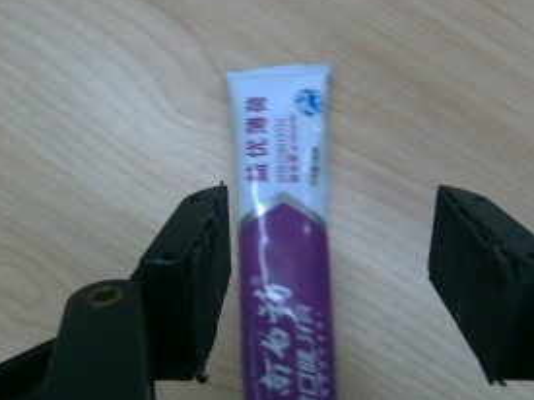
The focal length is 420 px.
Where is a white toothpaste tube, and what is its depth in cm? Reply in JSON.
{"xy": [278, 94], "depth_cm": 17.7}
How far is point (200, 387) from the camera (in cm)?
16.1
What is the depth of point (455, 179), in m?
0.18
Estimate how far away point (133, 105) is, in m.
0.19
